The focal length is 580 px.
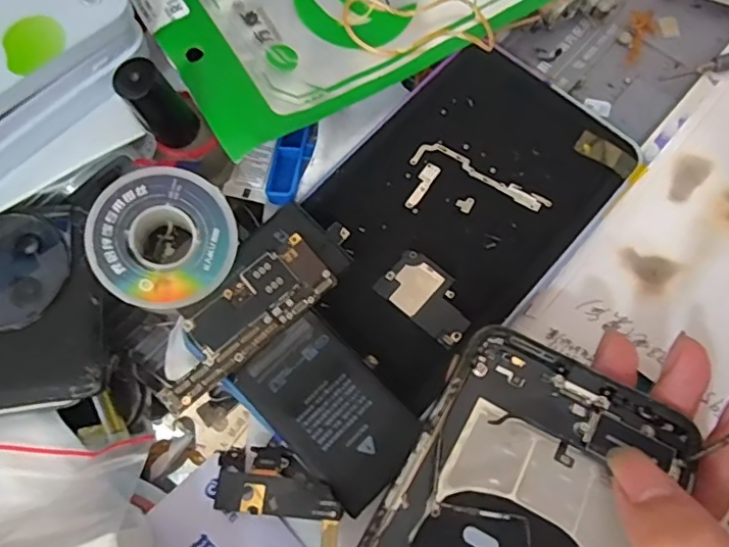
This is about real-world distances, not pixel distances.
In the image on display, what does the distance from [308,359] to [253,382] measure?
22 mm

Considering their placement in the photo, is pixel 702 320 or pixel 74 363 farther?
pixel 702 320

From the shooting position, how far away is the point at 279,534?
0.217 metres

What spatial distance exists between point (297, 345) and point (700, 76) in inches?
8.97

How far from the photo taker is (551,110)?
10.09 inches

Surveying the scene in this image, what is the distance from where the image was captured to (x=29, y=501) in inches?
7.98

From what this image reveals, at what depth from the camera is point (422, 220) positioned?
0.250 metres

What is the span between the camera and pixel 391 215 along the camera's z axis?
251 mm

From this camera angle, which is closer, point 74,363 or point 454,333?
point 74,363

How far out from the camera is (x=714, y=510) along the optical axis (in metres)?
0.183

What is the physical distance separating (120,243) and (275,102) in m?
0.084

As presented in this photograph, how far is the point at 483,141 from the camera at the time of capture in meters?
0.261

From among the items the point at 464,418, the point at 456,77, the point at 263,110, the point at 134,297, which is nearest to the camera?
the point at 464,418

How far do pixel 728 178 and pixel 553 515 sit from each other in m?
0.175

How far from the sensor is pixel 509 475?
0.581ft

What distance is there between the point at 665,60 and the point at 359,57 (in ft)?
0.505

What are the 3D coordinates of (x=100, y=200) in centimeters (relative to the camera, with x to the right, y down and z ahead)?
(-9.9, -2.7, 22.0)

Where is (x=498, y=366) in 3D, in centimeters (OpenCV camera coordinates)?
(4.5, 3.2, 19.8)

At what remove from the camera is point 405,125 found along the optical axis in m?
0.264

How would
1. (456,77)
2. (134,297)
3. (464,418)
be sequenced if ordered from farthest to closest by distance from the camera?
(456,77) > (134,297) > (464,418)

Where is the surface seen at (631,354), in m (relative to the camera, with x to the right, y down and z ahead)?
(0.091, 0.028, 0.198)

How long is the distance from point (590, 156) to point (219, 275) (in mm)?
162

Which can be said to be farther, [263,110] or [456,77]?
[456,77]
